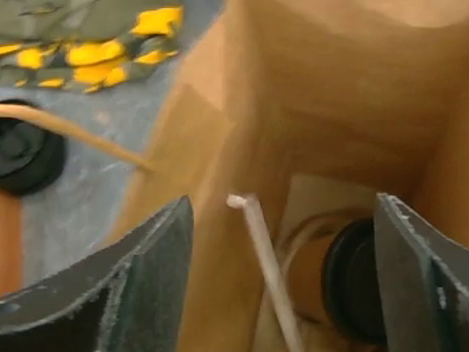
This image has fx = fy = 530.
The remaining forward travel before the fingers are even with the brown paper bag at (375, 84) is 14cm.
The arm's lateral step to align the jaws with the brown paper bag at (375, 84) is 5cm to the right.
